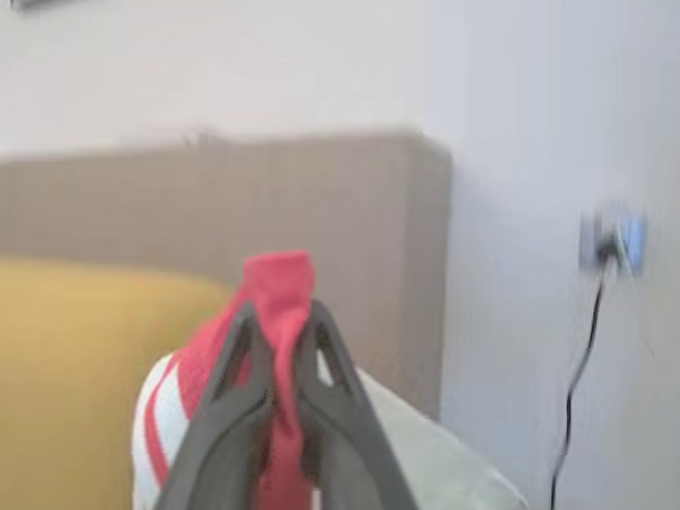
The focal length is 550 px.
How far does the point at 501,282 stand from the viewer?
90.0cm

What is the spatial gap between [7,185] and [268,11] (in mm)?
615

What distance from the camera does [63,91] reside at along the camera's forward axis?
4.232 ft

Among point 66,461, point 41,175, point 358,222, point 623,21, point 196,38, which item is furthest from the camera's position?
point 196,38

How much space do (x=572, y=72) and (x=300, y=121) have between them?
0.463 metres

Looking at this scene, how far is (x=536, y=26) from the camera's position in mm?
865

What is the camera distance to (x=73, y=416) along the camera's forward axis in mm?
546

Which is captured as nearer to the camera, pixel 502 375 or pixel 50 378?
pixel 50 378

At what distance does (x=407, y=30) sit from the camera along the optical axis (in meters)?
0.948

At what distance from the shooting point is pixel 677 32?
0.790 m

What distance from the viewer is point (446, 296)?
3.082 ft

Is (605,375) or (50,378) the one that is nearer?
(50,378)

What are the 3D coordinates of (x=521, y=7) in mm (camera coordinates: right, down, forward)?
(275, -379, 872)

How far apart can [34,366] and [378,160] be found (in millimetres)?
482

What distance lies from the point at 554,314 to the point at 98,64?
1.111 meters

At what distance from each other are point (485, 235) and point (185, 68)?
0.714 metres

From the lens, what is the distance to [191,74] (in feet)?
3.743

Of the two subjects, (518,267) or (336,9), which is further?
(336,9)

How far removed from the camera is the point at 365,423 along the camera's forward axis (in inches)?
3.00

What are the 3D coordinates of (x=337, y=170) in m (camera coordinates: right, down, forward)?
(-0.005, -0.113, 0.738)

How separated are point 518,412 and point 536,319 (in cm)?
15.4

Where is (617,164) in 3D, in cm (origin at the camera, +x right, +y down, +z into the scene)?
(39.5, -12.8, 82.5)

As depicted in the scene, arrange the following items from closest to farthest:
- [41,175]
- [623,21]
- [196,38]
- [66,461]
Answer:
[66,461] → [623,21] → [41,175] → [196,38]
